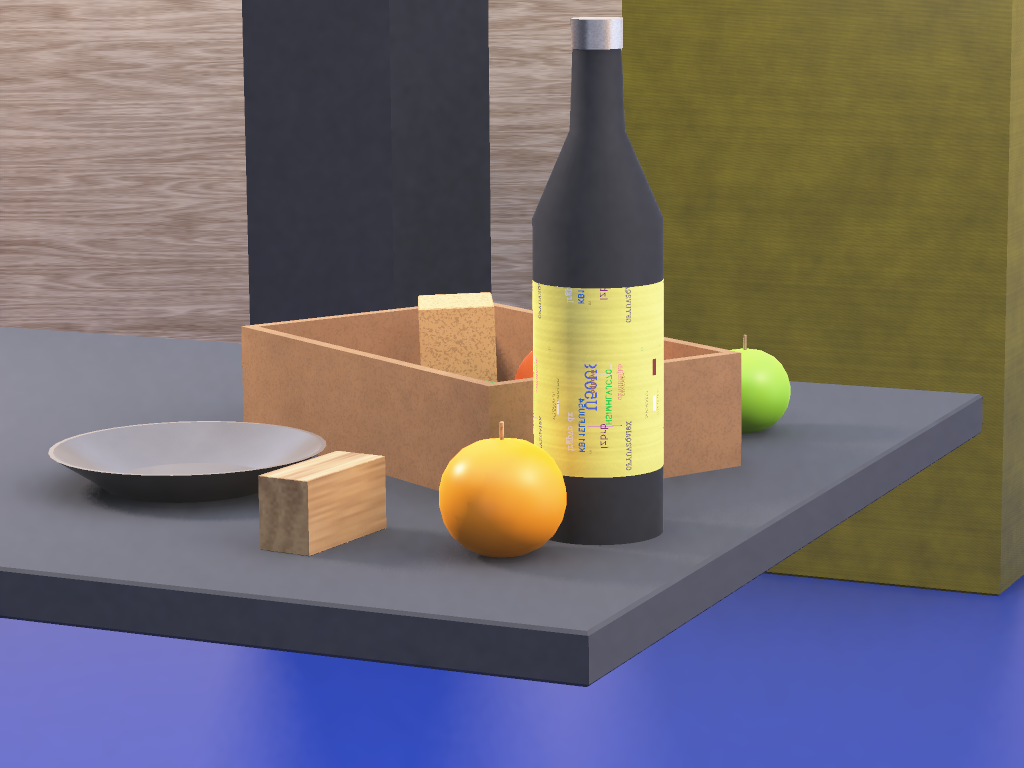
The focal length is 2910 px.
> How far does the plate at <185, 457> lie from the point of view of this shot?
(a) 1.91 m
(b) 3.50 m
a
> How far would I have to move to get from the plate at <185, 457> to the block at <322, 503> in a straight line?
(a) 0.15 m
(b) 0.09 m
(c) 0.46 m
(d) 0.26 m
d
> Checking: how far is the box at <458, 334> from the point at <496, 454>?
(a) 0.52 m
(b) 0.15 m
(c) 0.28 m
c
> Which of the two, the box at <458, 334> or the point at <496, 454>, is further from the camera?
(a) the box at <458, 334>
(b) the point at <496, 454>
a
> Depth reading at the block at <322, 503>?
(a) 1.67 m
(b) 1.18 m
a
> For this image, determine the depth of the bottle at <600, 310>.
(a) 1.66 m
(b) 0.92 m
a
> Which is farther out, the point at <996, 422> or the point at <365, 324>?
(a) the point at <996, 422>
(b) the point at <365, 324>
a
